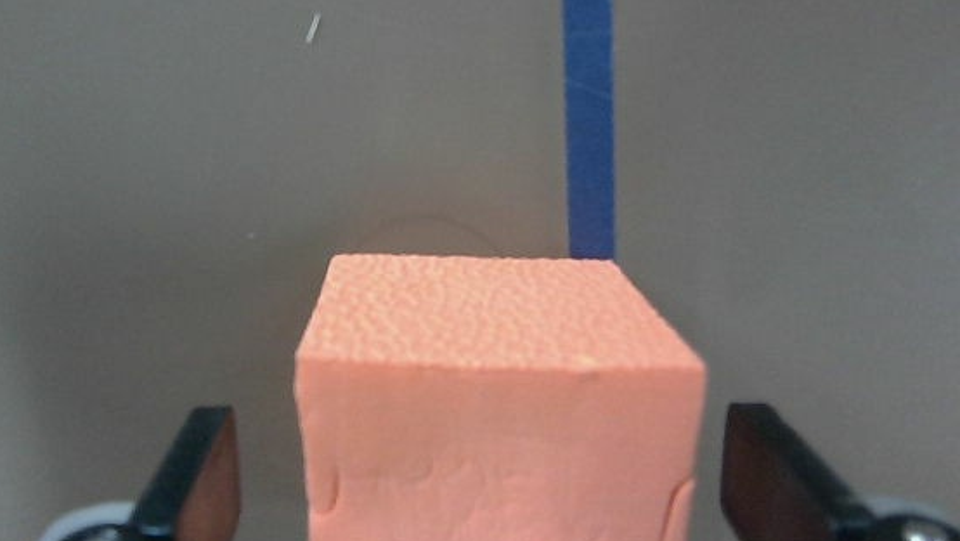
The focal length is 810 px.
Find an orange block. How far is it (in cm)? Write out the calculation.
Position in the image: (499, 410)
Opposite edges: (305, 451), (694, 451)
Span in the image = 694 - 305 = 389 px
Actual span ~ 5.5 cm
Distance from the camera = focal length * actual span / span in the image = 810 * 5.5 / 389 = 11.5 cm
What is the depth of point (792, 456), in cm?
12.3
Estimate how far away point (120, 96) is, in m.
0.164
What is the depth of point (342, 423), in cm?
11.5
